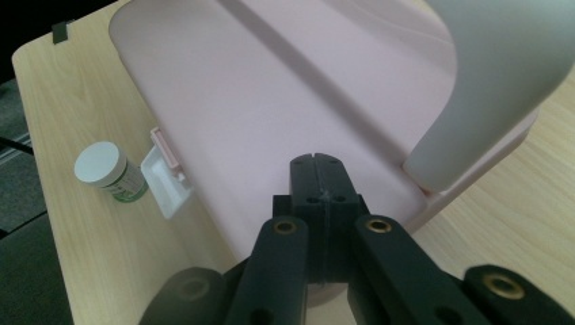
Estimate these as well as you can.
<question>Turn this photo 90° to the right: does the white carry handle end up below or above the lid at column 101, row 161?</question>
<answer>Below.</answer>
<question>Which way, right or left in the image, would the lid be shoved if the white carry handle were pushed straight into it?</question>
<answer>Left.</answer>
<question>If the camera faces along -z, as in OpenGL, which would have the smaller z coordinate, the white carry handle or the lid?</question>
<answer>The lid.</answer>
